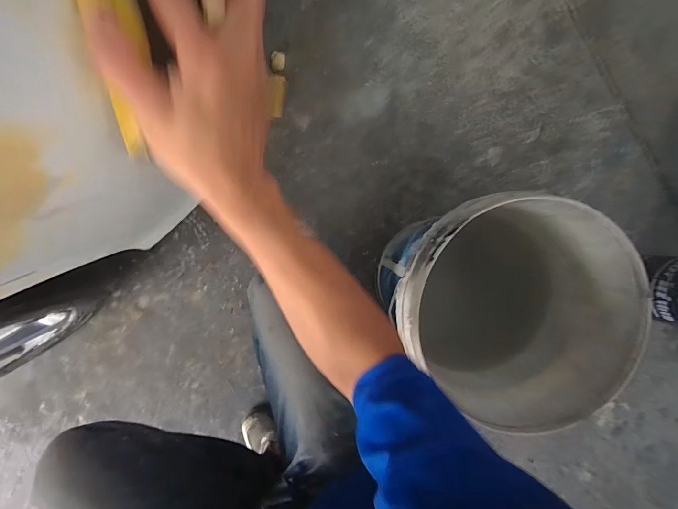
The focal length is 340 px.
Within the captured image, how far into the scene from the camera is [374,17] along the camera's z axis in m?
0.717

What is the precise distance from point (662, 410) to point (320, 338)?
3.431 ft

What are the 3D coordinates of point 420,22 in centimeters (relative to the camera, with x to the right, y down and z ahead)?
(17.3, -49.1, 71.5)

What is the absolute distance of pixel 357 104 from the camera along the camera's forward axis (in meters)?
0.726

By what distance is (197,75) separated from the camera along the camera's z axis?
0.191 metres

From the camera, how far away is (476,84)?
74.5 centimetres

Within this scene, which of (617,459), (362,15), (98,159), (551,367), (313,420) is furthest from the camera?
(617,459)

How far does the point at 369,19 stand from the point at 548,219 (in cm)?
55.5

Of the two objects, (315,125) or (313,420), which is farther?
(315,125)

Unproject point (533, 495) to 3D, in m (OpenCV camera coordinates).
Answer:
(0.141, 0.175, 0.245)

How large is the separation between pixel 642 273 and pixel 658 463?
75.8 centimetres

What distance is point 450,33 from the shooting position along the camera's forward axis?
2.400 feet

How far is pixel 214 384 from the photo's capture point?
2.525 feet

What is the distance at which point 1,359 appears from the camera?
634 millimetres

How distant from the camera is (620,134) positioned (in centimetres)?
76.3

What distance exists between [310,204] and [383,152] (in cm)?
19.4

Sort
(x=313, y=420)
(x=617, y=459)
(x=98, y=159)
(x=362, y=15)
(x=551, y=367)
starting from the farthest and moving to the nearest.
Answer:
(x=617, y=459), (x=362, y=15), (x=551, y=367), (x=313, y=420), (x=98, y=159)

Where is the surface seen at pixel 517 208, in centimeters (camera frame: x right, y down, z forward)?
(29.1, -7.4, 55.1)

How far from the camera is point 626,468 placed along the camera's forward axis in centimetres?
82.9

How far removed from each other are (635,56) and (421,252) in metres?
0.809

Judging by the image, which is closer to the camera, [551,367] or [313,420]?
[313,420]

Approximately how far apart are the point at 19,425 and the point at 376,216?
932 mm
